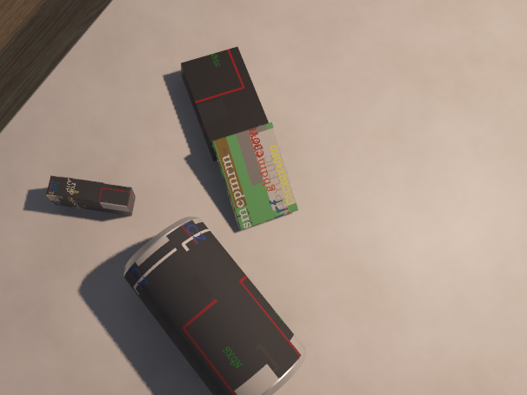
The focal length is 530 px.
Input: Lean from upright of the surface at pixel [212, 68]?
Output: 90 degrees
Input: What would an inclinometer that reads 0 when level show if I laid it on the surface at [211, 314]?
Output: 6 degrees
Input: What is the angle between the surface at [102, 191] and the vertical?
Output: 90 degrees
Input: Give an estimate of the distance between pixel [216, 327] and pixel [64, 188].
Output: 15cm
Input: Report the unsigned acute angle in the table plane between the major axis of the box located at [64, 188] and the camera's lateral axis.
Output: 7 degrees
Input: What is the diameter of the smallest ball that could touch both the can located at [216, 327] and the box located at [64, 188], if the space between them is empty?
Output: 4cm
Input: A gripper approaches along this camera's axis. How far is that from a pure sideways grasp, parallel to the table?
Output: 74 degrees
